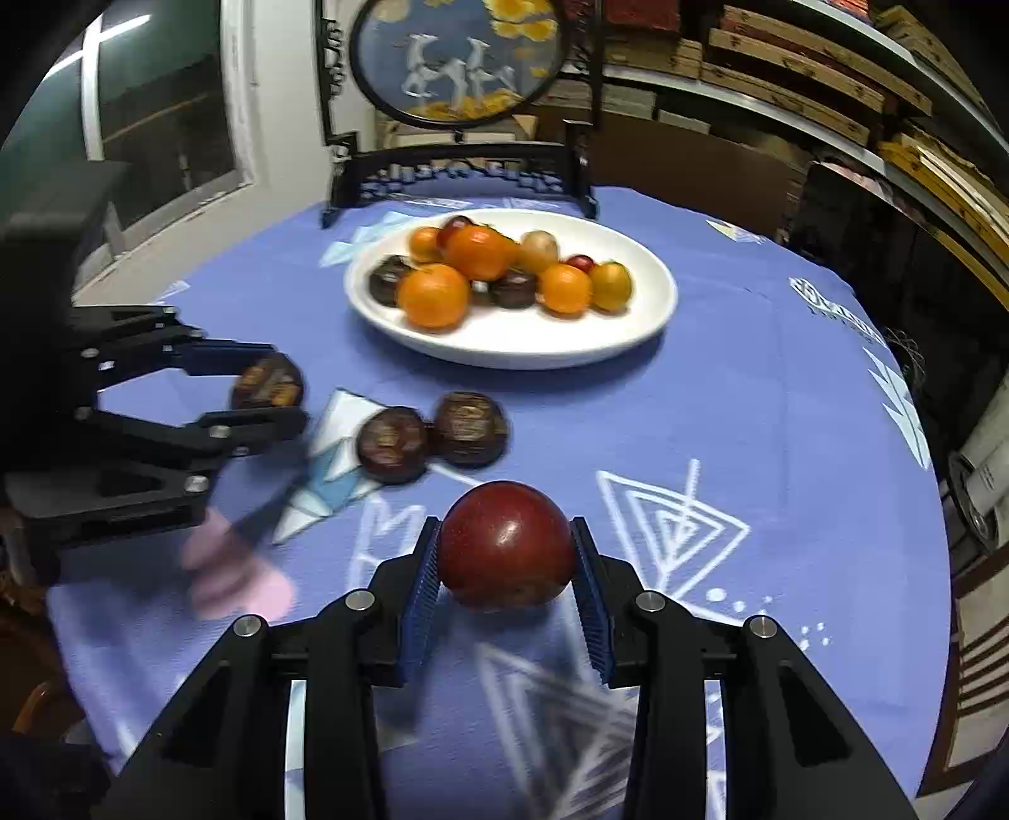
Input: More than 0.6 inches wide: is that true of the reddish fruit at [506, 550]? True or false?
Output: True
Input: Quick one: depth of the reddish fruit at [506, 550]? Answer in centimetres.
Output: Around 9.5 centimetres
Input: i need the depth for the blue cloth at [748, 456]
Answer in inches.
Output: Around 7.7 inches
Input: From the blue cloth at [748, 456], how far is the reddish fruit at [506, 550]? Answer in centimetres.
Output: Around 17.5 centimetres
